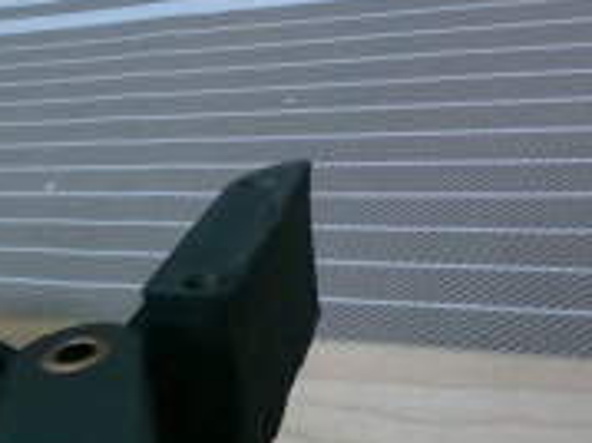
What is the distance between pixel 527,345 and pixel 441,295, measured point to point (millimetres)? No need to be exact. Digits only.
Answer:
30
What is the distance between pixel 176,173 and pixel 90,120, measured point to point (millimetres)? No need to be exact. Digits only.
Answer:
66
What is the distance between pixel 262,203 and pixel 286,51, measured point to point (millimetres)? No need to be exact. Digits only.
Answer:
216
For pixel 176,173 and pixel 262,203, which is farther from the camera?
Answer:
pixel 176,173
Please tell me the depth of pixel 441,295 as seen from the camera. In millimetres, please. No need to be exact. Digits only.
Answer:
202
